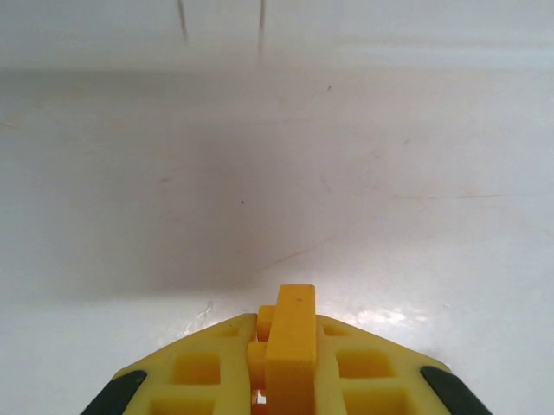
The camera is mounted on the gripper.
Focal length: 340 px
As for the yellow-orange lego @ [290, 341] and the surface at [151, 322], the farther away is the surface at [151, 322].
The camera sees the surface at [340, 27] at a depth of 10.8 cm.
In camera coordinates, the surface at [250, 386] has a depth of 6.0 cm.
The estimated depth of the surface at [476, 25] from the camera is 11.3 cm.
As far as I can tell, the surface at [538, 190] is 12.8 cm from the camera.
Between the surface at [486, 303] and the surface at [185, 145], the one more in the foreground is the surface at [185, 145].
